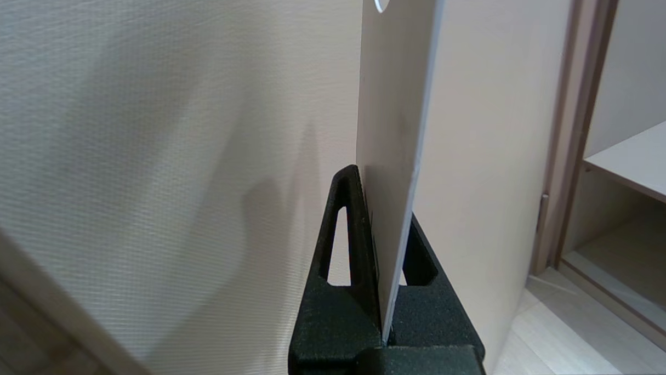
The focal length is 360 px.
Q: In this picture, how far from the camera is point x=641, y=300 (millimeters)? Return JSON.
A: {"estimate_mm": 892}
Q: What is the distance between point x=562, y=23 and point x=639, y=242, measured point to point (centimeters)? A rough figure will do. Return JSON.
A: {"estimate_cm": 74}
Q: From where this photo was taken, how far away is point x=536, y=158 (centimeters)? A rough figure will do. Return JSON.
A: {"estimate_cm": 74}
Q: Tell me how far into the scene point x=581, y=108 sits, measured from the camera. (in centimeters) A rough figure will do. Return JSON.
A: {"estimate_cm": 75}
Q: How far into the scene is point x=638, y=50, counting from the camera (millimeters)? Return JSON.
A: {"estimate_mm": 718}
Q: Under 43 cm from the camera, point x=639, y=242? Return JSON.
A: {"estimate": false}
